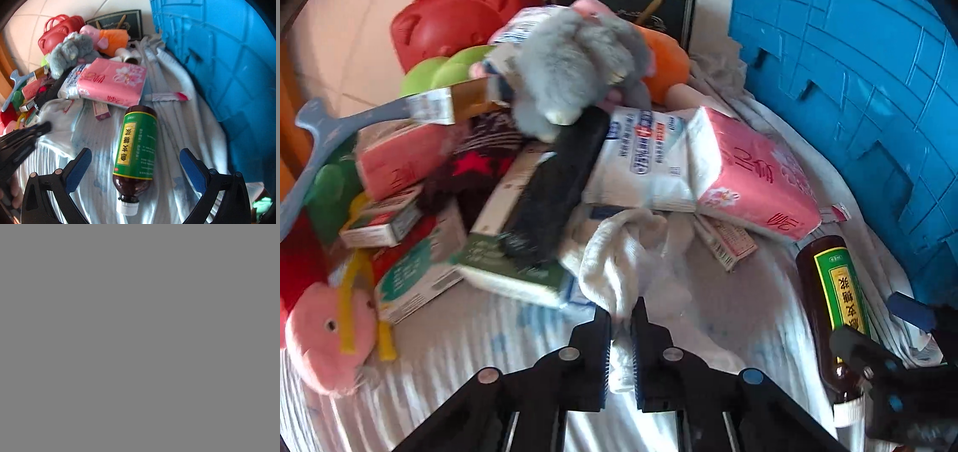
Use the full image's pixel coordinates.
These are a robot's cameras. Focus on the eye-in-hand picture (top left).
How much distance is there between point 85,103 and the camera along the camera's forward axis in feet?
0.687

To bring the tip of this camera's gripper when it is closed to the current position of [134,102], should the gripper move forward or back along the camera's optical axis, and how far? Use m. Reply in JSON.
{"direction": "forward", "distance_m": 0.039}

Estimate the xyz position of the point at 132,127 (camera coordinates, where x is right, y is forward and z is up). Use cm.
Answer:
(-0.5, 13.6, -1.3)

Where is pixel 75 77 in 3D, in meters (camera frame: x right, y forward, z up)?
(-0.138, 0.201, 0.089)

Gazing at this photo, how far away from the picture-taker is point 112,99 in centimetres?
17.2

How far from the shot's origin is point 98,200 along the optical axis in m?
0.117

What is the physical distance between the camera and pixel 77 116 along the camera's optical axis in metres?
0.183

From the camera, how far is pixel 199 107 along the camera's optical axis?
165 mm

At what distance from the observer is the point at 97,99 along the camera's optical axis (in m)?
0.181

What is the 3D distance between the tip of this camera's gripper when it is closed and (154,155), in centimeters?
2.7

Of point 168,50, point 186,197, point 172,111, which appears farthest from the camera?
point 168,50

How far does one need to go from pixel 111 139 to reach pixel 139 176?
0.083m

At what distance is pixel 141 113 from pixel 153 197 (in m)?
0.121

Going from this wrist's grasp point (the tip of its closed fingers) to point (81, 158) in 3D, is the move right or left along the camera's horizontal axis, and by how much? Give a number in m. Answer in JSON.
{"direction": "left", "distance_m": 0.050}

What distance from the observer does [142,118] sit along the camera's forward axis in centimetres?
14.2

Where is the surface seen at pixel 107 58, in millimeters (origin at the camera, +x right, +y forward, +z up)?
(-96, 316, 202)

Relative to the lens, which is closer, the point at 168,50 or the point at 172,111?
the point at 172,111

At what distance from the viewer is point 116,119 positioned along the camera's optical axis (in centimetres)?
18.9

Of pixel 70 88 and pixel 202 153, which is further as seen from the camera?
pixel 70 88

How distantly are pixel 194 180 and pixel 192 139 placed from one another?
0.088 meters

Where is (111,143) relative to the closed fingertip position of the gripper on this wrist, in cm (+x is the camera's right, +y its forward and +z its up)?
(-4.1, 3.7, -0.6)

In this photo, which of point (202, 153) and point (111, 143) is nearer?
point (202, 153)

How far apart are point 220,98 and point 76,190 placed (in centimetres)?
23.5

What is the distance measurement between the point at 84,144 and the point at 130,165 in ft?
0.337

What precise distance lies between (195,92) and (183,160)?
0.443 feet

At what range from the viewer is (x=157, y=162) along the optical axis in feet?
0.453

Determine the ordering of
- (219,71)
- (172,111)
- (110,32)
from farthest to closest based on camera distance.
(110,32) > (172,111) > (219,71)
